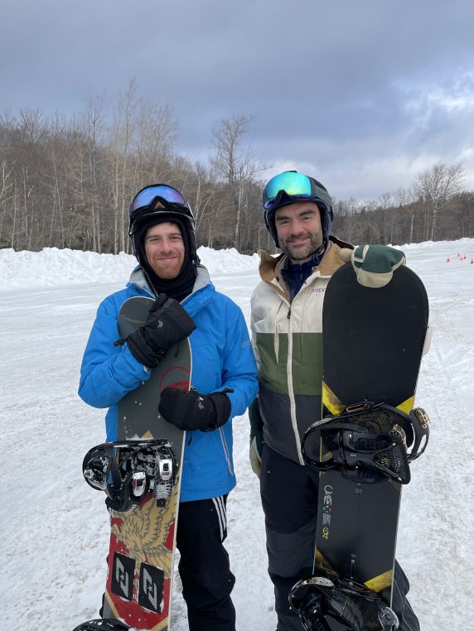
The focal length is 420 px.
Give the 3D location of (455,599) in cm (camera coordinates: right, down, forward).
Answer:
(110, 144, 211)

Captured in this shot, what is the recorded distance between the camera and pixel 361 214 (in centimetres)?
6079

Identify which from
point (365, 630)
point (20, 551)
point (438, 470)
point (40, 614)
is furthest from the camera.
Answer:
point (438, 470)

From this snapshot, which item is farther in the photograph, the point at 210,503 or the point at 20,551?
the point at 20,551

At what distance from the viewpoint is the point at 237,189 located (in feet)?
115

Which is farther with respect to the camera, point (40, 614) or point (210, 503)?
point (40, 614)

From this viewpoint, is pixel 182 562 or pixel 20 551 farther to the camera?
pixel 20 551

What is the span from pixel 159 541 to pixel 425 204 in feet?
172

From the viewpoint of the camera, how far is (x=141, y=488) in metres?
1.59

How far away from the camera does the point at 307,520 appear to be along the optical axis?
75.6 inches

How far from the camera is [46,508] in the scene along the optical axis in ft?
9.53

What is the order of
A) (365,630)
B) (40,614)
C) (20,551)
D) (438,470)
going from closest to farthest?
1. (365,630)
2. (40,614)
3. (20,551)
4. (438,470)

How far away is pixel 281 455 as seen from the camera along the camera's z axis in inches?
76.7

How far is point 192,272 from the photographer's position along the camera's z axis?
194 cm

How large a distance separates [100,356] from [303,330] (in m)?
0.88

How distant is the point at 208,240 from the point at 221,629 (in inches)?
1371

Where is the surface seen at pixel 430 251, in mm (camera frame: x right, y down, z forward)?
(12465, -4145, 26870)

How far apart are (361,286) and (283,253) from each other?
1.37 ft

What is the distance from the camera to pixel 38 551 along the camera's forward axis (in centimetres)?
251

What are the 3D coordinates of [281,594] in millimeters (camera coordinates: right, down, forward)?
(207, 1306, 1942)

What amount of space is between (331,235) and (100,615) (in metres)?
2.09

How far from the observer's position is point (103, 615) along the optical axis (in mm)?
1814

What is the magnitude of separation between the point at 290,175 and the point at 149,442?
54.2 inches
